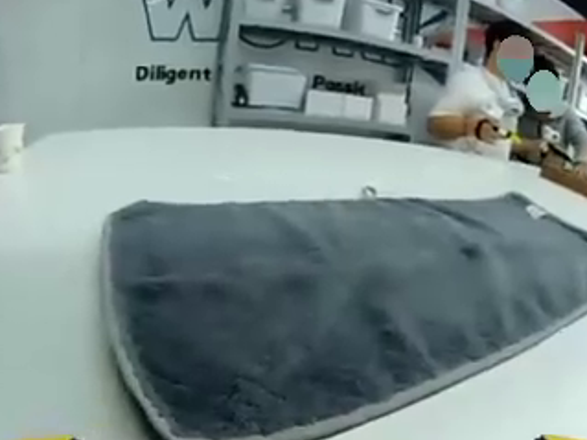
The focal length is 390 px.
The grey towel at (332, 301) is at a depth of 0.283 m.
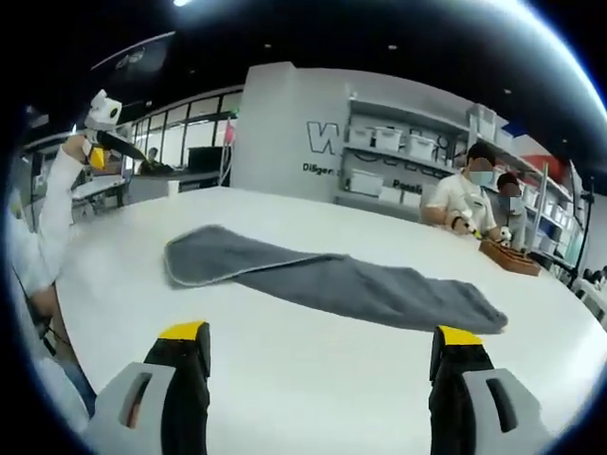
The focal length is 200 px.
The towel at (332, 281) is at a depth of 0.351 m.
